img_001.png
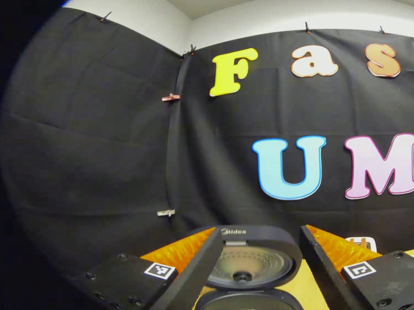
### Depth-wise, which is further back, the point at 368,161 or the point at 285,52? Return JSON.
{"estimate": "point at 285,52"}

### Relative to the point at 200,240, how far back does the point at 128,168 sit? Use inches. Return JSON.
{"estimate_in": 26.9}

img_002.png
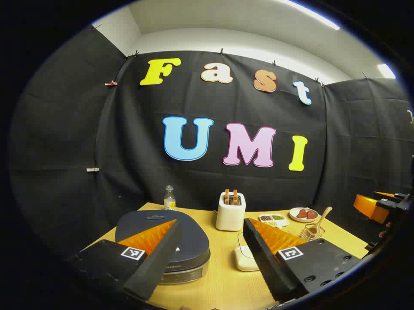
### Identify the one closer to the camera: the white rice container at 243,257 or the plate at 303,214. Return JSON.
{"estimate": "white rice container"}

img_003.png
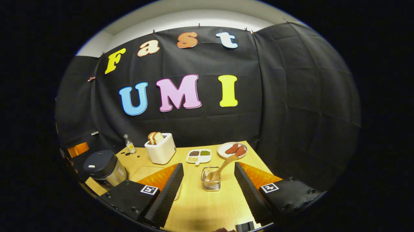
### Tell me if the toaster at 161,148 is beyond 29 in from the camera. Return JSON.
{"estimate": false}

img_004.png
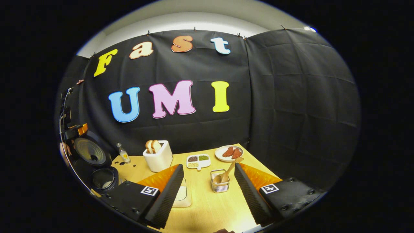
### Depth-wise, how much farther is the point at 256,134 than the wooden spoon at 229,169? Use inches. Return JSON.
{"estimate_in": 26.2}

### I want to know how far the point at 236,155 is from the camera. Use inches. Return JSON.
{"estimate_in": 24.7}

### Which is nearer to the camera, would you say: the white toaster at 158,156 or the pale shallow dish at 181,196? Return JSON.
{"estimate": "pale shallow dish"}

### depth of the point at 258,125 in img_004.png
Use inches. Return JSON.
{"estimate_in": 39.6}

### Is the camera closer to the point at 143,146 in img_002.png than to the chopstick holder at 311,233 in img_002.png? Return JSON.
{"estimate": false}

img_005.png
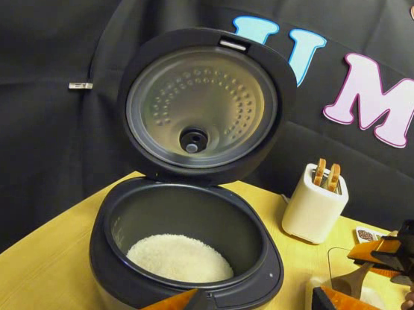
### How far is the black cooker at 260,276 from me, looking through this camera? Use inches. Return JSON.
{"estimate_in": 8.9}

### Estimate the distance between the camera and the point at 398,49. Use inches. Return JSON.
{"estimate_in": 23.0}

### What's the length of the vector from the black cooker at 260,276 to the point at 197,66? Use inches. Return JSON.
{"estimate_in": 11.4}

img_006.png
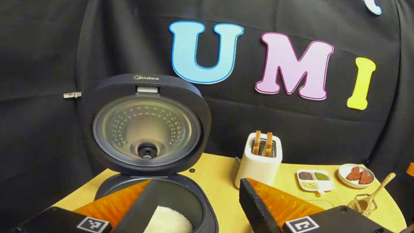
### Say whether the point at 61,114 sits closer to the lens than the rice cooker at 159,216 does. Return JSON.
{"estimate": false}

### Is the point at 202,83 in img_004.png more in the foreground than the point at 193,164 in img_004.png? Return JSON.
{"estimate": false}

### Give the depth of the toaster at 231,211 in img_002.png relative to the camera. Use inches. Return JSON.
{"estimate_in": 21.7}

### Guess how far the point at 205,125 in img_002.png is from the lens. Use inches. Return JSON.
{"estimate_in": 34.3}

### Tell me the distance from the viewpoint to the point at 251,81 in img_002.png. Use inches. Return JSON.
{"estimate_in": 34.2}

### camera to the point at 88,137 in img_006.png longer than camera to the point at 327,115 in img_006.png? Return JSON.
{"estimate": false}

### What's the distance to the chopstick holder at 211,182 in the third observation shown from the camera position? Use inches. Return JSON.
{"estimate_in": 12.7}

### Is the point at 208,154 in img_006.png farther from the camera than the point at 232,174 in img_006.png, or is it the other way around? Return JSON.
{"estimate": "point at 208,154 in img_006.png"}

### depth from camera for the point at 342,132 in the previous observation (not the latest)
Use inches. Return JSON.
{"estimate_in": 28.7}

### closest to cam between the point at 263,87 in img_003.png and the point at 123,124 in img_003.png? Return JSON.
{"estimate": "point at 123,124 in img_003.png"}

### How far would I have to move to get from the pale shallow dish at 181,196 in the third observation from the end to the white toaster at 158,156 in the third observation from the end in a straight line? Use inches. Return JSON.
{"estimate_in": 10.7}

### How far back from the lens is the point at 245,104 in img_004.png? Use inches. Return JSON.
{"estimate_in": 40.1}

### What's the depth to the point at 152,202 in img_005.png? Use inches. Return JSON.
{"estimate_in": 13.8}

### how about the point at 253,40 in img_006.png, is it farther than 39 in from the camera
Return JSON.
{"estimate": false}

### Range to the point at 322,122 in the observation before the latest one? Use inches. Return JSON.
{"estimate_in": 29.2}

